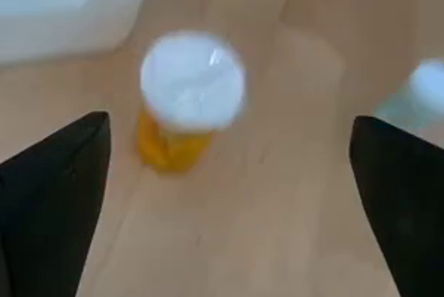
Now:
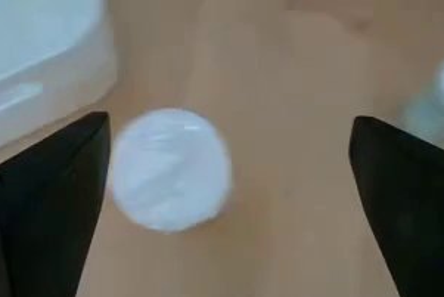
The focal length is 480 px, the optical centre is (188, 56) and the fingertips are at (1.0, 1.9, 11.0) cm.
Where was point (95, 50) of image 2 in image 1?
out of view
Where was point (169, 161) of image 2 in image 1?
[198, 70]
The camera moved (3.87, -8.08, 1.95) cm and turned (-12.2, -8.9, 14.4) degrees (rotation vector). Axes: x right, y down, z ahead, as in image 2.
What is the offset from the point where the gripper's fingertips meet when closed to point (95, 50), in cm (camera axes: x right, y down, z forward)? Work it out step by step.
Same point in image 1: out of view, so can't triangulate
Estimated depth ≈ 20.4 cm
Right of the camera = (x - centre x) × depth / focal length = (95 - 188) × 20.4 / 480 = -4.0 cm
Down from the camera = (y - centre y) × depth / focal length = (50 - 56) × 20.4 / 480 = -0.3 cm
From the fingertips = (right, down, depth) - fingertips = (-4.0, -0.3, 20.4) - (1.0, 1.9, 11.0) = (-5.0, -2.2, 9.4) cm
Would closing now pinch that exact spot? no
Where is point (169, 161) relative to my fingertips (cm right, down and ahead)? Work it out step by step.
Same point in image 1: (198, 70)
Lens distortion: small
Without the rotation = (198, 70) rotated by (12.2, 8.9, -14.4) degrees = (264, -46)
Shift in y = -46 - 161 = -207 px
Pixels from centre = -46 - 56 = -102 px
Depth = (focal length × move down - pixels from centre × move ahead) / shift = (480 × (-8.08) - (-102) × 1.95) / (-207) = (-3878.4 - (-198.9)) / (-207) = -3679.5 / (-207) = 17.8 cm
Right of the camera = (x - centre x) × depth / focal length = (169 - 188) × 17.8 / 480 = -0.7 cm
Down from the camera = (y - centre y) × depth / focal length = (161 - 56) × 17.8 / 480 = 3.9 cm
From the fingertips = (right, down, depth) - fingertips = (-0.7, 3.9, 17.8) - (1.0, 1.9, 11.0) = (-1.7, 2.0, 6.8) cm
Would closing now pinch that exact spot? no
